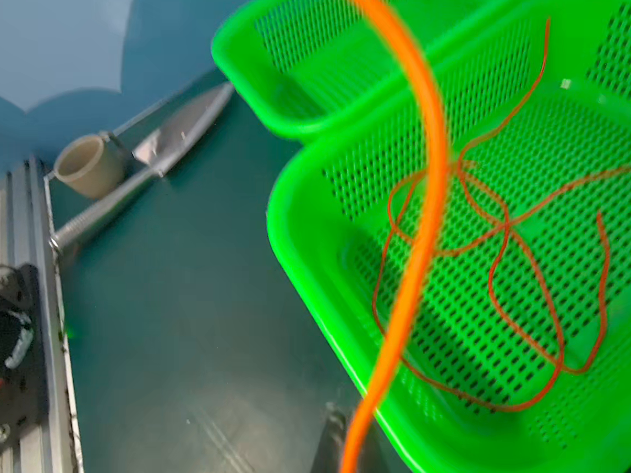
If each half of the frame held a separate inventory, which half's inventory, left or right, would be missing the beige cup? right
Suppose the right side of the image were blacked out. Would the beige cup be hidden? no
